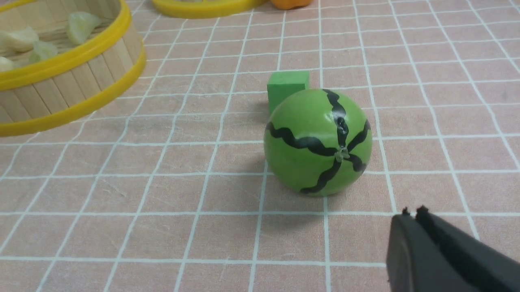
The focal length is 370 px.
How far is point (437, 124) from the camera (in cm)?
32.8
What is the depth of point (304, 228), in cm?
26.5
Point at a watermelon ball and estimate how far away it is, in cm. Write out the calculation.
Location: (318, 132)
Endpoints: (264, 142), (371, 142)
Size in pixels = 371 - 264 = 107 px
Real size ~ 7.3 cm
Depth = focal length * real size / size in pixels = 370 * 7.3 / 107 = 25.2 cm
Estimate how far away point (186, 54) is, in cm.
47.3
